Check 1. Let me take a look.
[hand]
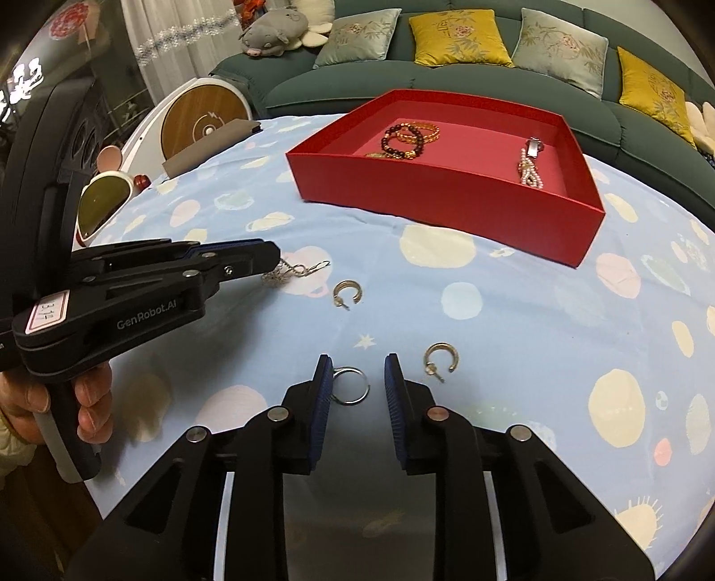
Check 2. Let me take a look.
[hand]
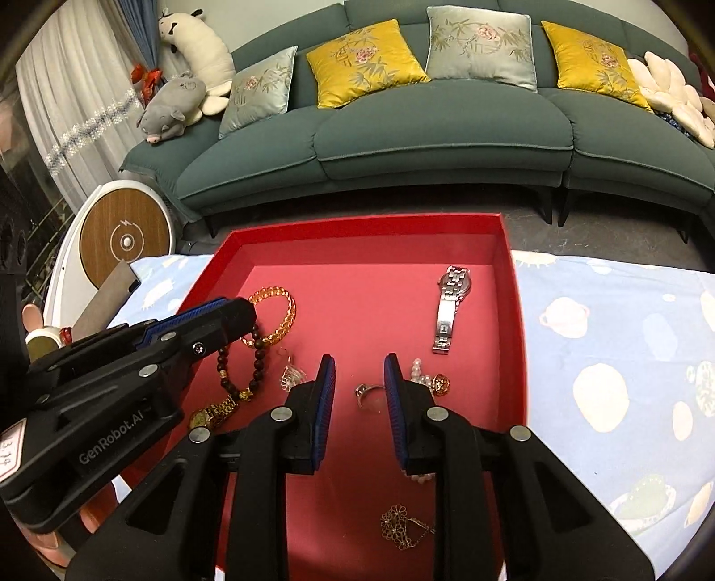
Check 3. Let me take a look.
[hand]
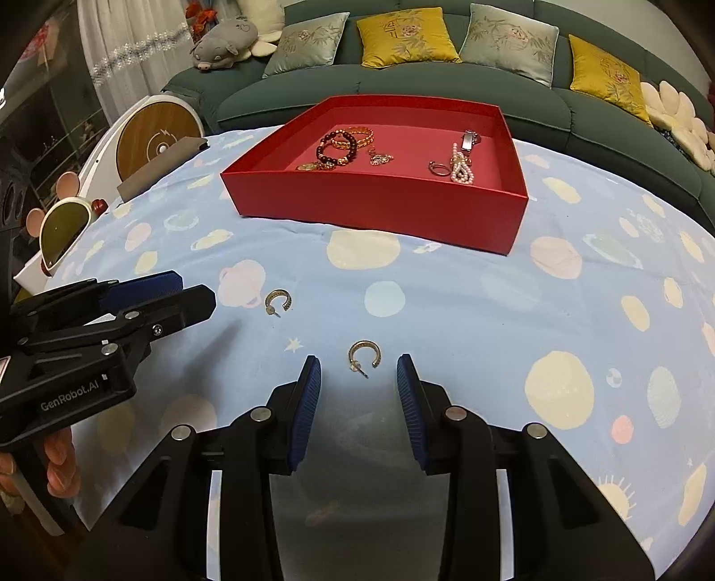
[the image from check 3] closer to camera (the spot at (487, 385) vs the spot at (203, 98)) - the spot at (487, 385)
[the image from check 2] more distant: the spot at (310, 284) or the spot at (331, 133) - the spot at (331, 133)
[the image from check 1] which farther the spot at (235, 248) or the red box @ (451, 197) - the red box @ (451, 197)
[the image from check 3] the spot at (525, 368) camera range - 12.5 centimeters
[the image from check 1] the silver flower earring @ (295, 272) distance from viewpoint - 18.7 centimeters
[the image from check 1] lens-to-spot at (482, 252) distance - 16.9 centimeters
